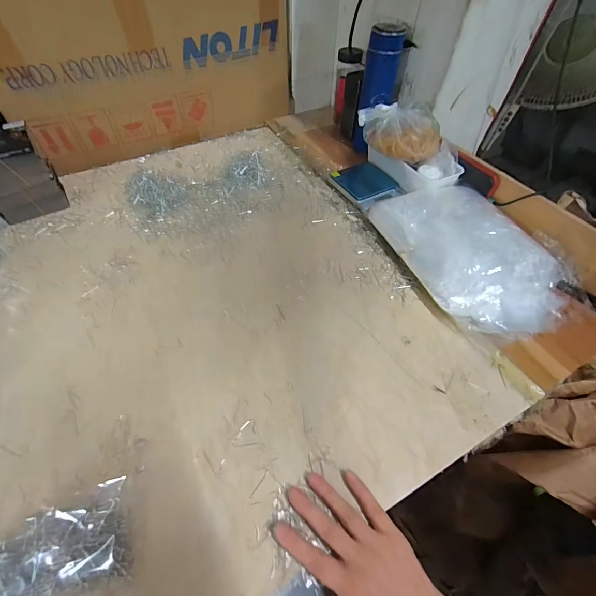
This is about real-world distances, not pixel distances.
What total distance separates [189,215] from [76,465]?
16.32 inches

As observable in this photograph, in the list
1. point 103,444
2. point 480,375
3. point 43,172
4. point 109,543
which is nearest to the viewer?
point 109,543

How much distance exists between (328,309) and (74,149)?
60.9 centimetres

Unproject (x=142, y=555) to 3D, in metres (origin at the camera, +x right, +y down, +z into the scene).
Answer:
(-0.144, 0.238, 0.300)

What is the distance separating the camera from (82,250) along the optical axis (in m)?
0.539

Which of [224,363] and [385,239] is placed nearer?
[224,363]

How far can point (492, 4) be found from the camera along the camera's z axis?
522mm

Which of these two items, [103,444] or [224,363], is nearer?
[103,444]

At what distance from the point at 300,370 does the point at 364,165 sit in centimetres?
49.0

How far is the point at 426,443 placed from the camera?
1.207ft

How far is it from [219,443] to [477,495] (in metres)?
0.571

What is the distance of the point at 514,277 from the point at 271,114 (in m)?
0.674

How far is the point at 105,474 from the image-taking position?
0.337 metres

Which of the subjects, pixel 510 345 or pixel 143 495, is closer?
pixel 143 495

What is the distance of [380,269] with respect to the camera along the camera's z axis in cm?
52.8

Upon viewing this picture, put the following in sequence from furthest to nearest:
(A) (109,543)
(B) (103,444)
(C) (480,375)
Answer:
(C) (480,375)
(B) (103,444)
(A) (109,543)

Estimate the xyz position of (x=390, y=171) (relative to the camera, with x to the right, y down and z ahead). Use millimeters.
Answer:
(189, -259, 665)

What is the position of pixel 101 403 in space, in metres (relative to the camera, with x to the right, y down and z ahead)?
(-0.232, 0.124, 0.383)

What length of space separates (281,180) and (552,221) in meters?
0.480

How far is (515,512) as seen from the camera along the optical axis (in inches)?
23.09

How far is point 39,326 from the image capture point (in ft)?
1.465

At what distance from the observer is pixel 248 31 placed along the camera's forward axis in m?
0.660

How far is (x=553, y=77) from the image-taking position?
822mm
